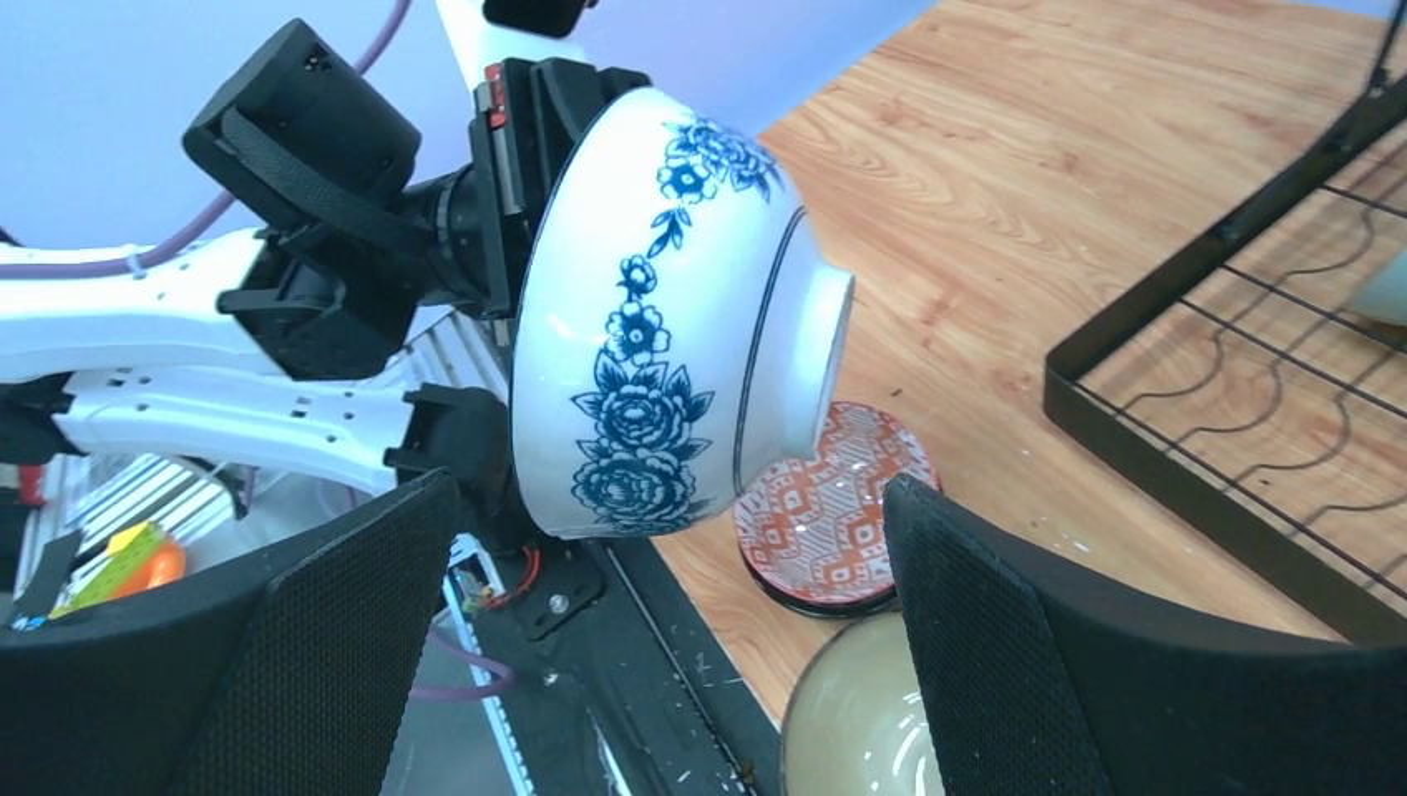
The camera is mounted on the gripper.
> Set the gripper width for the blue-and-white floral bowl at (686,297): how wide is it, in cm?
Approx. 6.9 cm
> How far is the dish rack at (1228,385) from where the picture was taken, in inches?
Approx. 17.4 in
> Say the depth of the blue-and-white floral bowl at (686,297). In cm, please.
Approx. 13.9 cm
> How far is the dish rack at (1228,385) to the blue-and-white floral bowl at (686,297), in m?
Approx. 0.453 m
